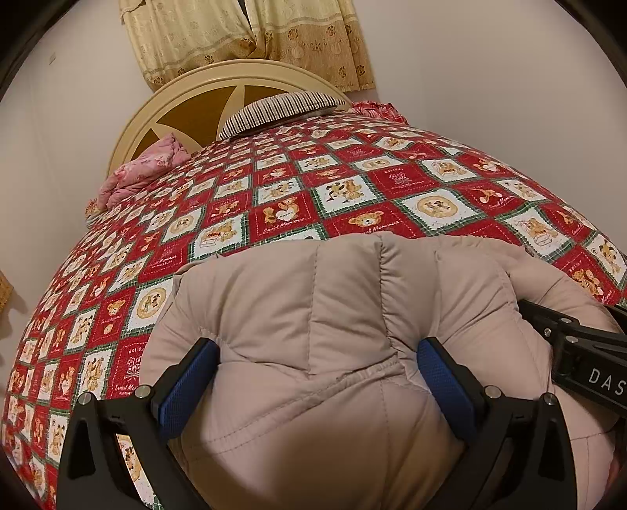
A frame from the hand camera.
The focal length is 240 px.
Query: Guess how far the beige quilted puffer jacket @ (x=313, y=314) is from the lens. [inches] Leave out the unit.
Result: 3.7
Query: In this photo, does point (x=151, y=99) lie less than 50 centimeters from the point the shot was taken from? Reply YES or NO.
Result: NO.
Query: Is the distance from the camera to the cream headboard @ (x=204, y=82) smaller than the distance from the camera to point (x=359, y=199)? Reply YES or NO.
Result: NO.
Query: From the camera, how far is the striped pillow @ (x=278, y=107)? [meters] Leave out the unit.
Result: 0.977
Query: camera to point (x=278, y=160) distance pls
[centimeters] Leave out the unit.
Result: 53.4
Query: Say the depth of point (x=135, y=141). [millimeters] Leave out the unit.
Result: 1094
